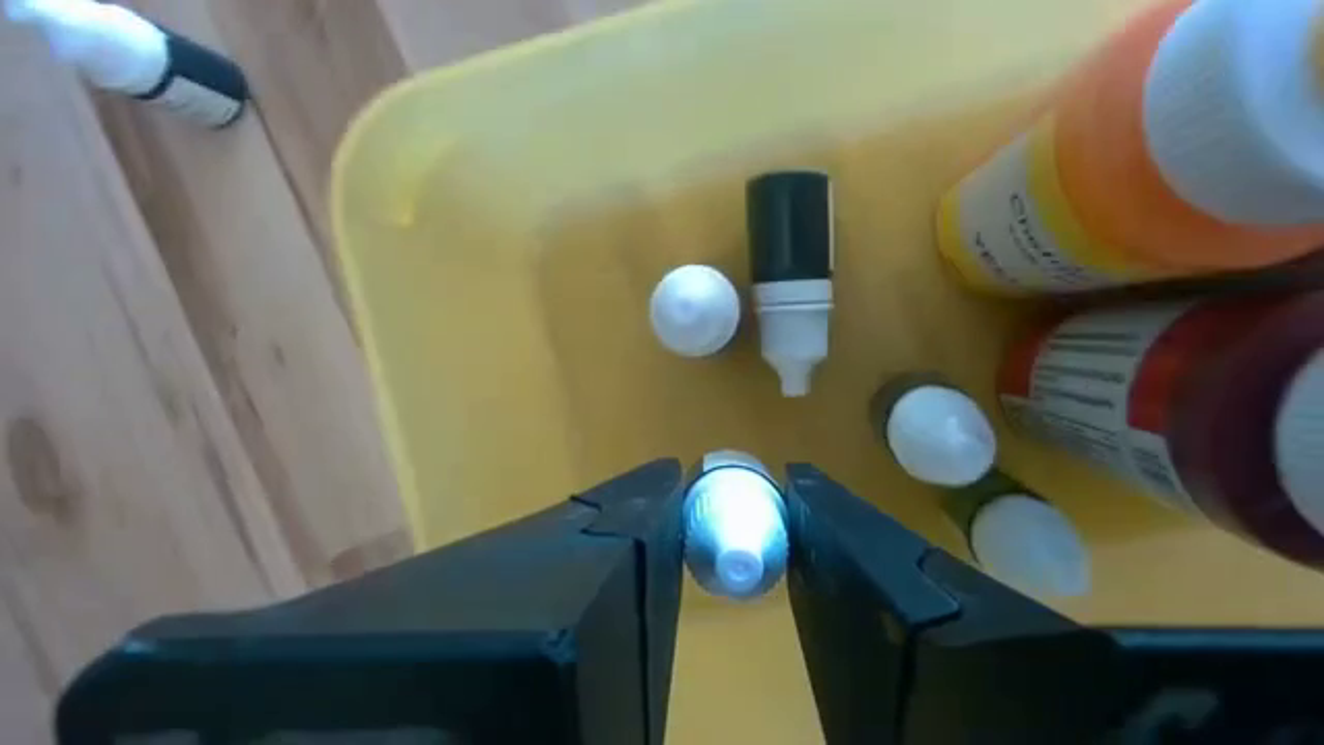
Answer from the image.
Estimate the offset from the camera to the bottle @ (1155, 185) in m, expressed along x right, y down, z forward. (0.055, -0.022, 0.077)
